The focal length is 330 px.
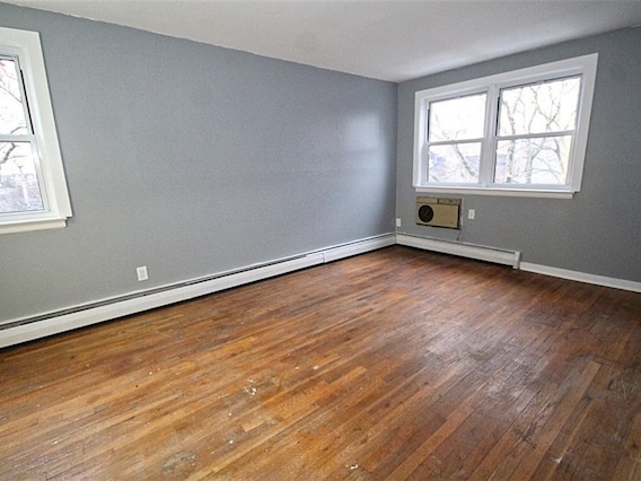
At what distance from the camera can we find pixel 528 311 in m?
2.77

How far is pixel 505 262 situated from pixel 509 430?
2.73 metres

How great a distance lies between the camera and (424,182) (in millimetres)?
4705

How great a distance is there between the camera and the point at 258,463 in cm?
140

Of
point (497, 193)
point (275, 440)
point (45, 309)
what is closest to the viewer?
point (275, 440)

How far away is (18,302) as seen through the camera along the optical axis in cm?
237

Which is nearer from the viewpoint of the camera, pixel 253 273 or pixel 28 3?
pixel 28 3

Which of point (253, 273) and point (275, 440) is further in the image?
point (253, 273)

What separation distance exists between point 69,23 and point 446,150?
4.08 meters

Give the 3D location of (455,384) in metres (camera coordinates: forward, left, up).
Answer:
(1.88, -0.77, -0.82)

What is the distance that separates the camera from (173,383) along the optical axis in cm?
194

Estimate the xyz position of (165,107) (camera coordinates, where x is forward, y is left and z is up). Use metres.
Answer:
(2.79, 1.33, 1.13)

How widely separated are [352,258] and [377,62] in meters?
2.36

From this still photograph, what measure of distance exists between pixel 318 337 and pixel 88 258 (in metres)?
1.94

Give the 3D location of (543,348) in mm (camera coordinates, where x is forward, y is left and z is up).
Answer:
(2227, -1494, -723)

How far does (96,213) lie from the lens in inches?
102

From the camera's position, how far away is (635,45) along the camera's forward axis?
2.84 m

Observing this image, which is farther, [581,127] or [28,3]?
[581,127]

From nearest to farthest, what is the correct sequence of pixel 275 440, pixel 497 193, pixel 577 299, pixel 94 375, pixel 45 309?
pixel 275 440 → pixel 94 375 → pixel 45 309 → pixel 577 299 → pixel 497 193

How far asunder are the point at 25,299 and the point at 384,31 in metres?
3.51

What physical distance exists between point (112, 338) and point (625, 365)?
11.3 feet

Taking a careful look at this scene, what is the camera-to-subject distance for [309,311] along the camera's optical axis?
2860mm

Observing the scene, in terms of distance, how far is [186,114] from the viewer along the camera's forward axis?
291 centimetres
